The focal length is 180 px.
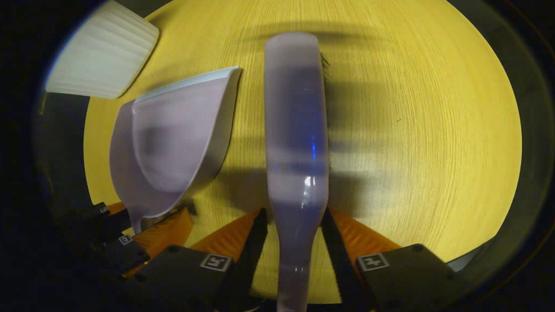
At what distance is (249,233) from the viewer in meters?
0.105

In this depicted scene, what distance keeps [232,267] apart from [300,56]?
0.138 m

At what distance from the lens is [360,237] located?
90 mm

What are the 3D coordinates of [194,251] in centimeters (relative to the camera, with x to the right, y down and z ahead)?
(-4.5, 5.8, 7.1)

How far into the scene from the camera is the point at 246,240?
0.315 feet

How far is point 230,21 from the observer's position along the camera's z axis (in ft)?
0.446

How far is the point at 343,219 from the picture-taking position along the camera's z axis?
11.6 cm

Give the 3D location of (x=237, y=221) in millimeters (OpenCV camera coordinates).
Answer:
(-31, 56, 122)

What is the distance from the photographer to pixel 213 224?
0.167 meters

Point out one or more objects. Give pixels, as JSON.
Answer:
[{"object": "small broom", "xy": [296, 126]}, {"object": "bin", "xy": [102, 58]}]

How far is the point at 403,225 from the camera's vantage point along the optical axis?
0.410 feet

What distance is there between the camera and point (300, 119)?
94 mm
